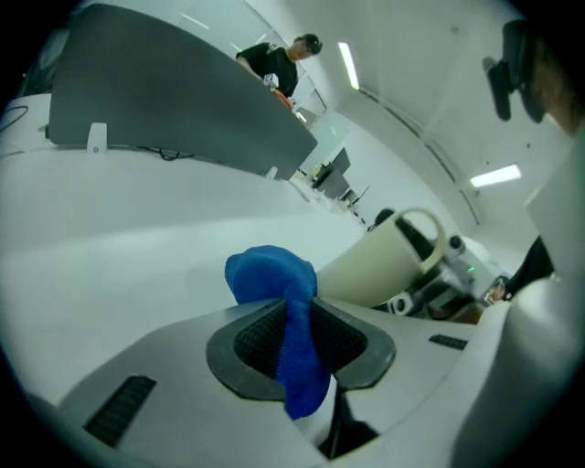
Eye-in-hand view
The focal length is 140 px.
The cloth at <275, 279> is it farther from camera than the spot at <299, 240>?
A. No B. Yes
A
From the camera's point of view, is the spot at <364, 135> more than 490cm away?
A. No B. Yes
A
